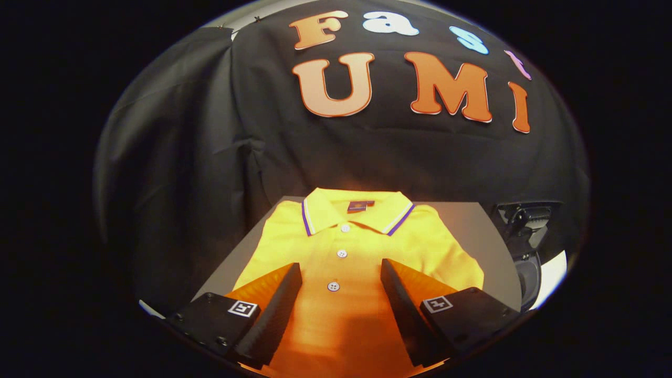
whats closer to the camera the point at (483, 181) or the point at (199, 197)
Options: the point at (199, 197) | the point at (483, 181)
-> the point at (199, 197)
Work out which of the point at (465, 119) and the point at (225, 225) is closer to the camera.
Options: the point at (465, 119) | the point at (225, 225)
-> the point at (465, 119)
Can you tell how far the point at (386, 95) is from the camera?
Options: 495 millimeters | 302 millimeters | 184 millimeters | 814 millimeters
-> 495 millimeters
